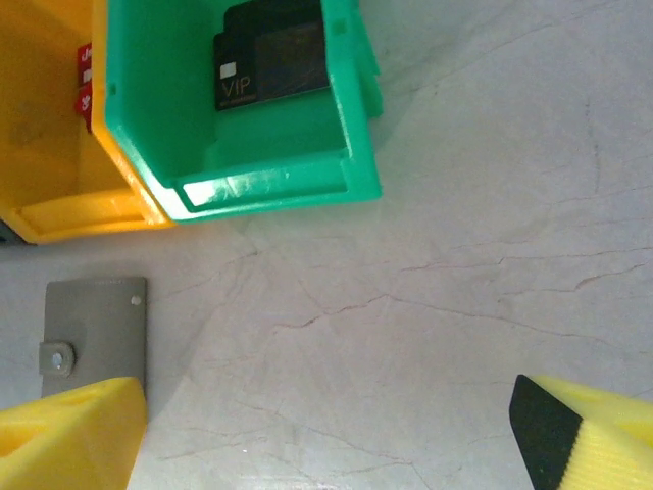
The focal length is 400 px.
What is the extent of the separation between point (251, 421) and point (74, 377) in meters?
0.123

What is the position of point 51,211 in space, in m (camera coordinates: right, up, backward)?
(-0.168, 0.022, -0.247)

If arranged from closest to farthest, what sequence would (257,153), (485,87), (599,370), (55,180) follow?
1. (599,370)
2. (485,87)
3. (257,153)
4. (55,180)

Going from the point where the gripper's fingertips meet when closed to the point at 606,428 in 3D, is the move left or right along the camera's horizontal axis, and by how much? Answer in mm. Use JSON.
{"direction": "right", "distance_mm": 46}

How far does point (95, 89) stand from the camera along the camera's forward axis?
0.193 meters

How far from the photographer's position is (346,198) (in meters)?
0.196

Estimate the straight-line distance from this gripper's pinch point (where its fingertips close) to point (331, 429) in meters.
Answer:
0.143

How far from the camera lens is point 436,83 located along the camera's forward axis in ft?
0.715

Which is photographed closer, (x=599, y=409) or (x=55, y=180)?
(x=599, y=409)

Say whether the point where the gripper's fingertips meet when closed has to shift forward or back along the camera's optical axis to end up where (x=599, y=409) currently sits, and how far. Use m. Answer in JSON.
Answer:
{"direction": "back", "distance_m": 0.021}

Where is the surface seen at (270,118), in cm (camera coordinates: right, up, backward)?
(-3.1, 7.8, -24.6)

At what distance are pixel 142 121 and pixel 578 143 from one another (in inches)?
8.39

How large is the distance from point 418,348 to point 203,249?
0.146m

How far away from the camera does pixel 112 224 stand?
0.243 m

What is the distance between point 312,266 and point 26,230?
191 millimetres

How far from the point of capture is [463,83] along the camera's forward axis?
0.213 meters

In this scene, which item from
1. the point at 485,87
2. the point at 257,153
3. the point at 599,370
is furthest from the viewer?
the point at 257,153

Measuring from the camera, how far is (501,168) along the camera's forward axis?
20.2 cm

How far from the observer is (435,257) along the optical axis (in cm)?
20.9

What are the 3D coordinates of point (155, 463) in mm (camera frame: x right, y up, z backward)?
(-107, -140, -256)

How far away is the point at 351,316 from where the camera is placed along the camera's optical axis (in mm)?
222

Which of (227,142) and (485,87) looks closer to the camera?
(485,87)

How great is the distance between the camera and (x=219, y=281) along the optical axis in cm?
25.3

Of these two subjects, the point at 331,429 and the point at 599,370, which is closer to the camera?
the point at 599,370

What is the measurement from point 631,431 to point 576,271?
13.7 centimetres

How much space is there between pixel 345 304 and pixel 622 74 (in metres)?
0.176

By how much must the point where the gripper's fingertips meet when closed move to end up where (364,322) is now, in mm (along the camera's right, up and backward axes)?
(22, -6, -126)
